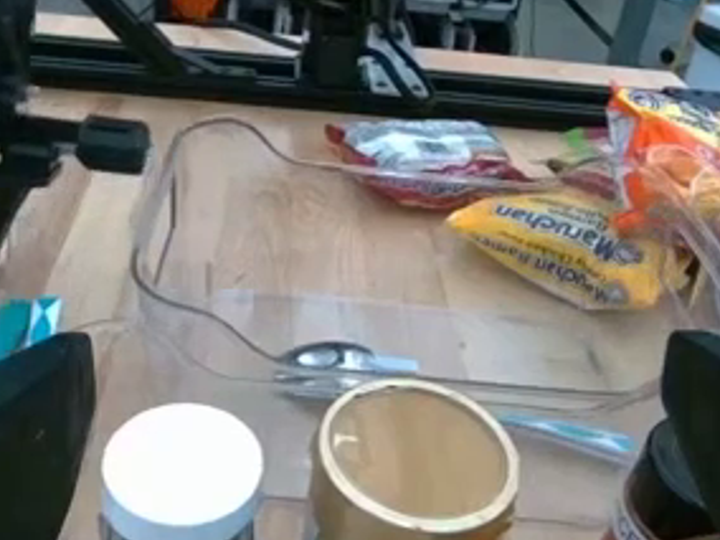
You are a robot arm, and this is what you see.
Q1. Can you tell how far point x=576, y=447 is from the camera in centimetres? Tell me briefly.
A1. The camera is 41.1 cm from point x=576, y=447.

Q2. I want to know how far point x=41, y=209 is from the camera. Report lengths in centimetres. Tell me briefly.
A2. Looks like 51.2 cm.

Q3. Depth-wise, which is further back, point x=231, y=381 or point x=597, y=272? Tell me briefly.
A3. I'd go with point x=597, y=272.

